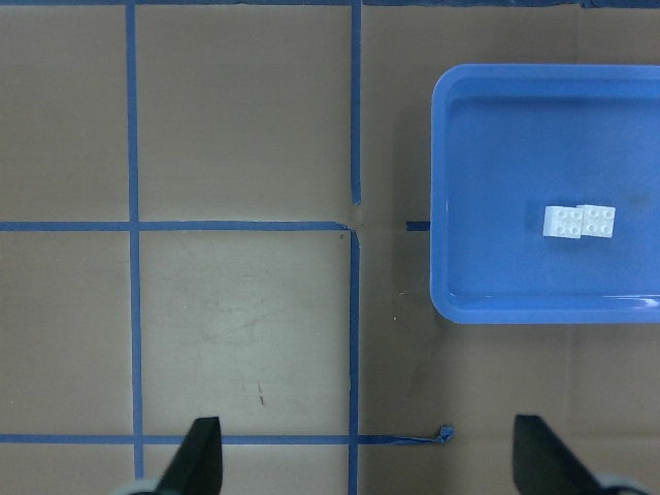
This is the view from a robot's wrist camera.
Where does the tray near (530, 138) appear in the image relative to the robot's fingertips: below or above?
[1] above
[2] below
1
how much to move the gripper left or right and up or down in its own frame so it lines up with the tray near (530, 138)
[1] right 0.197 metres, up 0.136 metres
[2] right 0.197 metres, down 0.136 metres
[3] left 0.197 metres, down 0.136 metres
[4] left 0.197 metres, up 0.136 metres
1
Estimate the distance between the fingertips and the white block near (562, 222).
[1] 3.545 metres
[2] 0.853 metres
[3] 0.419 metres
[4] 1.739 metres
3
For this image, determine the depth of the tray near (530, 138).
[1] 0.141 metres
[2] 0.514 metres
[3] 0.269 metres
2
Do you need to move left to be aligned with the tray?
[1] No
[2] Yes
1
